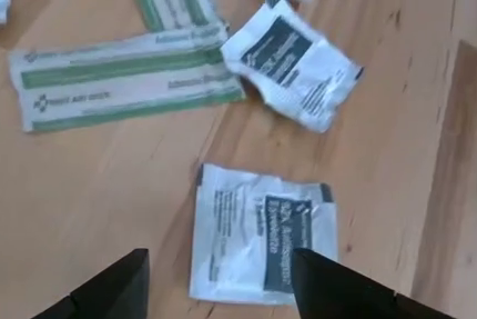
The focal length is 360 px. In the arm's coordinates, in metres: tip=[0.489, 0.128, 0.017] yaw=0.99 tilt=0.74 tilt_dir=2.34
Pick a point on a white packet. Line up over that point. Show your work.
White packet: pixel (263, 236)
Spot straight below the gripper: (213, 271)
Gap right in the picture ≈ 0.020 m
Gap up in the picture ≈ 0.014 m
Picture right, in the arm's axes = (cos(yaw), sin(yaw)) = (cos(0.99), sin(0.99)) = (0.549, 0.836)
Picture up, in the arm's axes = (-sin(yaw), cos(yaw)) = (-0.836, 0.549)
Move = gap right * picture right + gap up * picture up = 0.020 * (0.549, 0.836) + 0.014 * (-0.836, 0.549) = (-0.001, 0.024) m
Goal = tip + move = (0.489, 0.128) + (-0.001, 0.024) = (0.488, 0.152) m
Distance to move = sqrt((-0.001)^2 + 0.024^2) = 0.024 m
Already lined up (within 0.02 m)? 0.024 >= 0.02, so no
